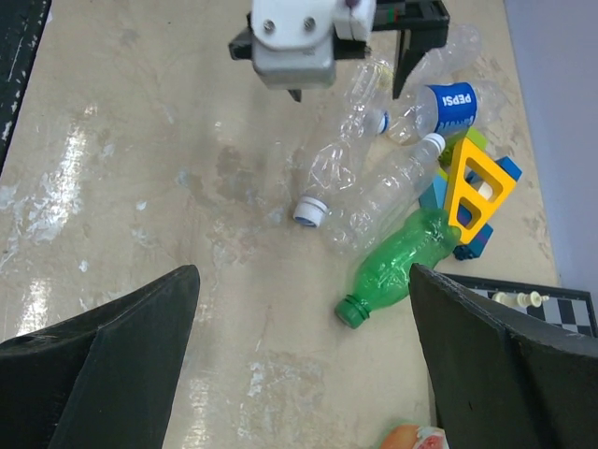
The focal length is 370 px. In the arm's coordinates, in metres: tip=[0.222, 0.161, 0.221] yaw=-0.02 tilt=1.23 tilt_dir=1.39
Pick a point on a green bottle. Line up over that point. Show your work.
Green bottle: at (426, 238)
Where the gripper would land: (207, 317)
Offset right in the picture ≈ 0.211 m
Offset up in the picture ≈ 0.084 m
Picture right, in the arm's axes = (cos(yaw), sin(yaw)) = (cos(-0.02), sin(-0.02)) = (1.000, -0.020)
Picture up, in the arm's axes = (-sin(yaw), cos(yaw)) = (0.020, 1.000)
Move = offset right · picture right + offset up · picture up = 0.211 · (1.000, -0.020) + 0.084 · (0.020, 1.000) = (0.213, 0.080) m
Target = tip + move = (0.222, 0.161) + (0.213, 0.080) = (0.435, 0.241) m
Length of the move = √(0.213² + 0.080²) = 0.228 m
Lined up already (within 0.02 m)? 0.228 ≥ 0.02, so no
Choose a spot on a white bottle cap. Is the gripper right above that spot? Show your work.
White bottle cap: at (310, 214)
Where the gripper would land: (207, 317)
Offset right in the picture ≈ 0.089 m
Offset up in the picture ≈ 0.102 m
Picture right, in the arm's axes = (cos(yaw), sin(yaw)) = (cos(-0.02), sin(-0.02)) = (1.000, -0.020)
Picture up, in the arm's axes = (-sin(yaw), cos(yaw)) = (0.020, 1.000)
Move = offset right · picture right + offset up · picture up = 0.089 · (1.000, -0.020) + 0.102 · (0.020, 1.000) = (0.091, 0.100) m
Target = tip + move = (0.222, 0.161) + (0.091, 0.100) = (0.313, 0.261) m
Length of the move = √(0.091² + 0.100²) = 0.135 m
Lined up (within 0.02 m)? 0.135 ≥ 0.02, so no
